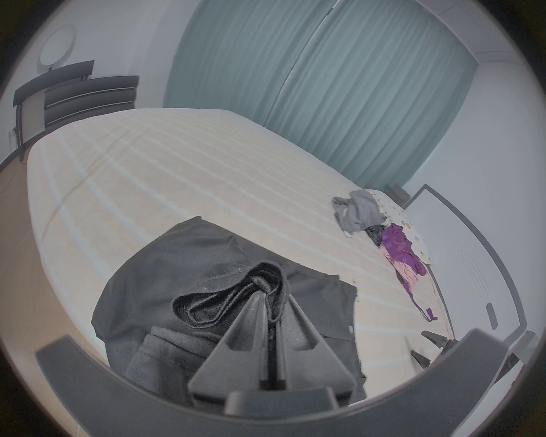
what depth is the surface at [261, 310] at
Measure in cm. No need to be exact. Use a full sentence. The distance from the camera to the surface at [261, 310] is 7 cm.
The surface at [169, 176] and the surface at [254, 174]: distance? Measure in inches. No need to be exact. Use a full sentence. Taking depth into account, the surface at [169, 176] and the surface at [254, 174] are 10 in apart.
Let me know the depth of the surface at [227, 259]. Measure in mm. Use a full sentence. The distance between the lens and the surface at [227, 259] is 197 mm.
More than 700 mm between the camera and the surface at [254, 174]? No
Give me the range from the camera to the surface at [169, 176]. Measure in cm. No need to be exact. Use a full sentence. The camera sees the surface at [169, 176] at a depth of 28 cm.
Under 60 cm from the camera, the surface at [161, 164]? Yes
